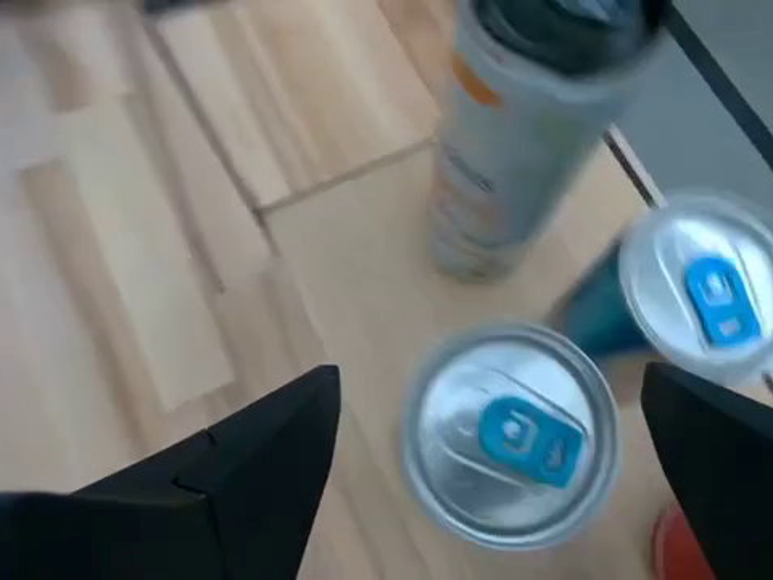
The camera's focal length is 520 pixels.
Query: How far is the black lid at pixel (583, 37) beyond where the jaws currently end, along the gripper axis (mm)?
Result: 49
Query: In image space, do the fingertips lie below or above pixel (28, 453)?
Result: above
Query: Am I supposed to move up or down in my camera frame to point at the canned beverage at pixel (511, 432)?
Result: down
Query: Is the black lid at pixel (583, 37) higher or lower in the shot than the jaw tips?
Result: higher
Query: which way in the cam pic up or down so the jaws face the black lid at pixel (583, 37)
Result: up
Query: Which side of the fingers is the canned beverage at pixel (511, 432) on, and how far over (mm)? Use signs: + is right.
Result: 4
